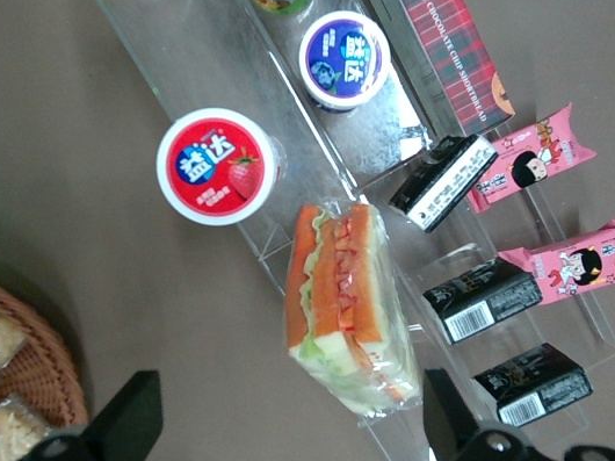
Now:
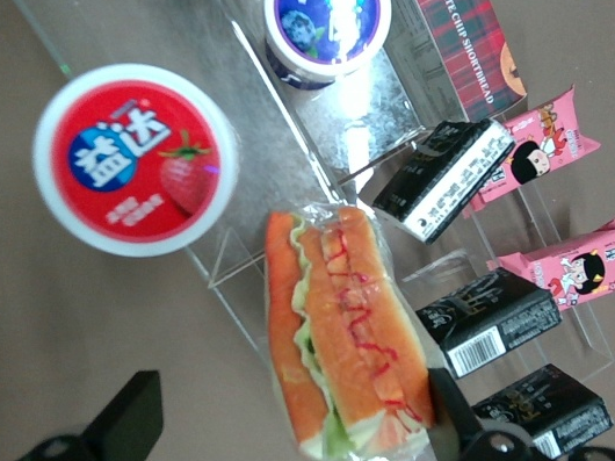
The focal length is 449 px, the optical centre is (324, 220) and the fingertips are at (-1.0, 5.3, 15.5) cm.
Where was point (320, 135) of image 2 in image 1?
[347, 148]
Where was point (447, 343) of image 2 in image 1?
[444, 313]
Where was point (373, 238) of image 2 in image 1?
[369, 226]
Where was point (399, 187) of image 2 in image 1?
[407, 188]
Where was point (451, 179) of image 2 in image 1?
[445, 181]
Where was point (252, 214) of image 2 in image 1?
[290, 206]
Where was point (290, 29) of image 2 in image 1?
[317, 74]
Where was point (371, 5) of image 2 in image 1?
[375, 55]
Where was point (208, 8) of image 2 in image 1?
[261, 60]
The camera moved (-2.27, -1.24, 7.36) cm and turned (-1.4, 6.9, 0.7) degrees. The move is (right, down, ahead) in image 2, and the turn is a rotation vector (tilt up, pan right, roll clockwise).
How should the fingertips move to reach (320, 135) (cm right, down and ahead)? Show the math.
In image 1: (347, 148)
Lens distortion: small
Without the rotation = (347, 148) rotated by (1.4, -6.9, -0.7) degrees = (292, 137)
Shift in x = 292 - 320 = -28 px
Pixels from centre = 292 - 324 = -32 px
Depth = (focal length × move right - pixels from centre × move ahead) / shift = (449 × (-2.27) - (-32) × 7.36) / (-28) = (-1019.23 - (-235.52)) / (-28) = -783.71 / (-28) = 28.0 cm
Right of the camera = (x - centre x) × depth / focal length = (320 - 324) × 28.0 / 449 = -0.2 cm
Down from the camera = (y - centre y) × depth / focal length = (135 - 220) × 28.0 / 449 = -5.3 cm
Offset = (right, down, depth) - fingertips = (-0.2, -5.3, 28.0) - (-1.0, 5.3, 15.5) = (0.8, -10.6, 12.5) cm
Is that point where the fingertips would close? no
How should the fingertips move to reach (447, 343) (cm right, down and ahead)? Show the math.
In image 1: (444, 313)
Lens distortion: small
Without the rotation = (444, 313) rotated by (1.4, -6.9, -0.7) degrees = (388, 298)
Shift in x = 388 - 447 = -59 px
Pixels from centre = 388 - 324 = 64 px
Depth = (focal length × move right - pixels from centre × move ahead) / shift = (449 × (-2.27) - 64 × 7.36) / (-59) = (-1019.23 - 471.04) / (-59) = -1490.27 / (-59) = 25.3 cm
Right of the camera = (x - centre x) × depth / focal length = (447 - 324) × 25.3 / 449 = 6.9 cm
Down from the camera = (y - centre y) × depth / focal length = (343 - 220) × 25.3 / 449 = 6.9 cm
Offset = (right, down, depth) - fingertips = (6.9, 6.9, 25.3) - (-1.0, 5.3, 15.5) = (7.9, 1.6, 9.8) cm
Is that point where the fingertips would close? no
